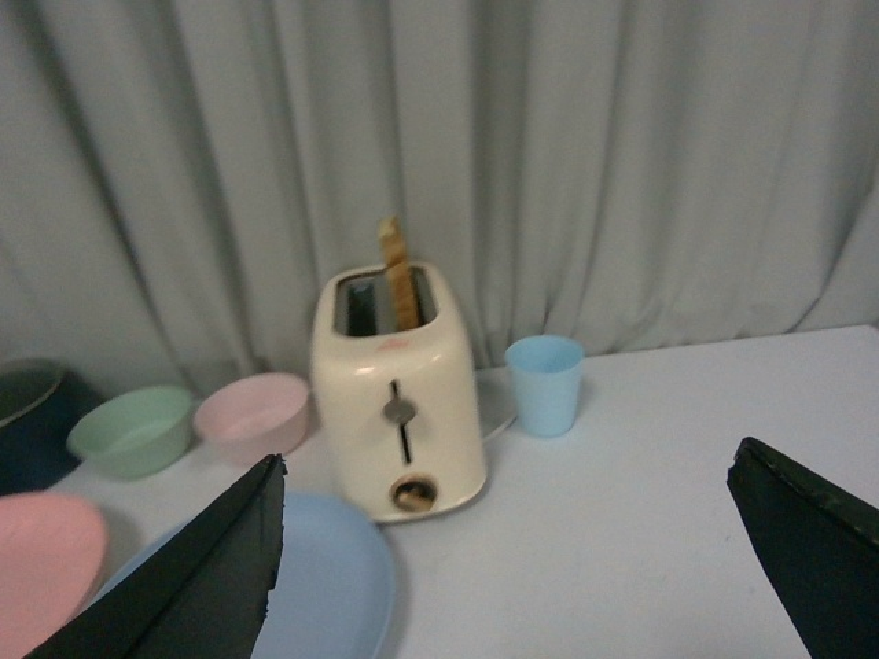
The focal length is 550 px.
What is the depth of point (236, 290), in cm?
58.2
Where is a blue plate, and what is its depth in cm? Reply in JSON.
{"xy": [331, 600], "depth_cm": 40.5}
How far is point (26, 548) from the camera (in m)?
0.48
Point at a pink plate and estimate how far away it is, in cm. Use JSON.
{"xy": [52, 534], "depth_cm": 48.6}
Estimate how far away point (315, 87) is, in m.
0.48
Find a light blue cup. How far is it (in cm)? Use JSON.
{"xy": [551, 408], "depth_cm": 53.1}
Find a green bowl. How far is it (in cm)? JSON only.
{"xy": [154, 415], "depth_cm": 62.4}
